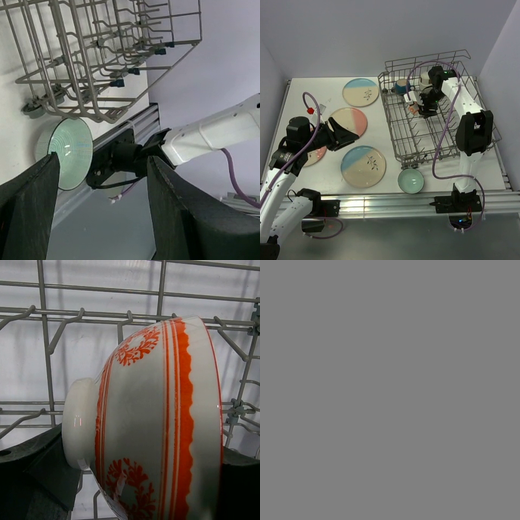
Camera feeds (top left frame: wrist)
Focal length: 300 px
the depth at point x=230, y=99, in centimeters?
The camera is 80.2 cm from point x=230, y=99.

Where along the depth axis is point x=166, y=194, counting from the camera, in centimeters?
Point x=166, y=194 sits about 9.6 cm away.

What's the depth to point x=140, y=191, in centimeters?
Around 81.4 cm.

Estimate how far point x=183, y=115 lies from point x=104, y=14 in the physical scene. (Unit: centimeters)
Around 40.5 cm, point to point.

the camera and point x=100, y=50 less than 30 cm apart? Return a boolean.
false

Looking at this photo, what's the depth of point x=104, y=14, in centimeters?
58.0 cm or so.

